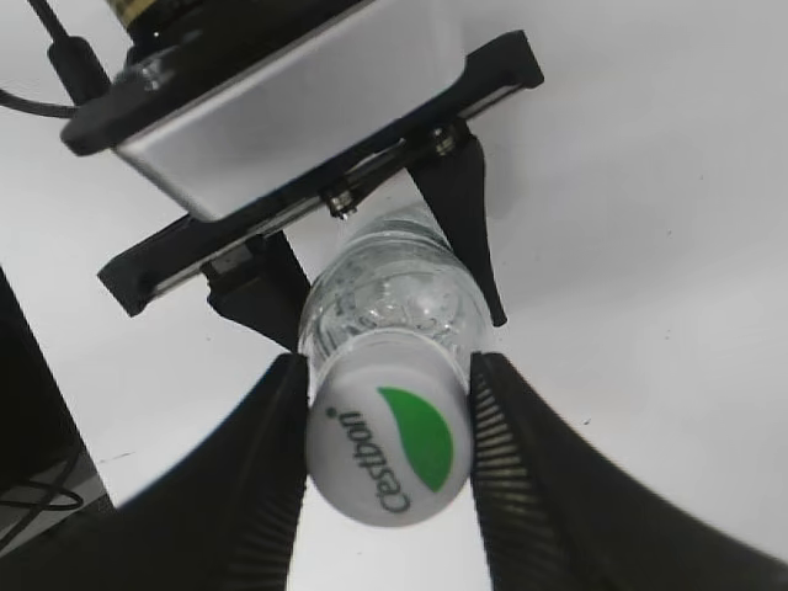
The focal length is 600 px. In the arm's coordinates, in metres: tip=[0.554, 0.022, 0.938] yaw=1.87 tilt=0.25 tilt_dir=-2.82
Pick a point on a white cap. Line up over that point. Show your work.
White cap: pixel (389, 451)
Where the gripper would land: (391, 399)
Offset right in the image: about -0.001 m
Offset up in the image: about -0.002 m
Image right, in the arm's axes = (cos(yaw), sin(yaw)) = (cos(1.87), sin(1.87)) = (-0.295, 0.956)
Image up, in the arm's axes = (-sin(yaw), cos(yaw)) = (-0.956, -0.295)
Move = offset right * image right + offset up * image up = -0.001 * (-0.295, 0.956) + (-0.002) * (-0.956, -0.295) = (0.002, 0.000) m
Goal = tip + move = (0.554, 0.022) + (0.002, 0.000) = (0.556, 0.022) m
Distance to move = sqrt(0.002^2 + 0.000^2) = 0.002 m
Lined up before the move (within 0.02 m)? 0.002 < 0.02, so yes
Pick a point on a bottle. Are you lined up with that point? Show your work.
Bottle: pixel (384, 296)
Where the gripper would land: (391, 399)
Offset right in the image: about -0.002 m
Offset up in the image: about 0.012 m
Image right, in the arm's axes = (cos(yaw), sin(yaw)) = (cos(1.87), sin(1.87)) = (-0.295, 0.956)
Image up, in the arm's axes = (-sin(yaw), cos(yaw)) = (-0.956, -0.295)
Move = offset right * image right + offset up * image up = -0.002 * (-0.295, 0.956) + 0.012 * (-0.956, -0.295) = (-0.011, -0.005) m
Goal = tip + move = (0.554, 0.022) + (-0.011, -0.005) = (0.543, 0.017) m
Distance to move = sqrt((-0.011)^2 + (-0.005)^2) = 0.012 m
Lined up (within 0.02 m)? 0.012 < 0.02, so yes
